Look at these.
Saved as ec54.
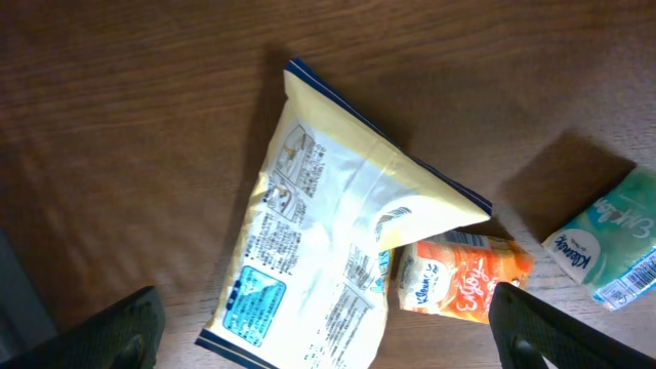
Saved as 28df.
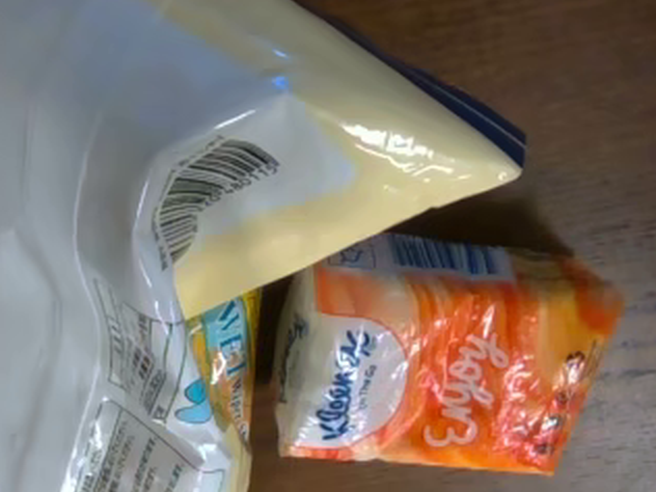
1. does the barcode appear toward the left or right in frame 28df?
left
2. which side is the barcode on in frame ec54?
right
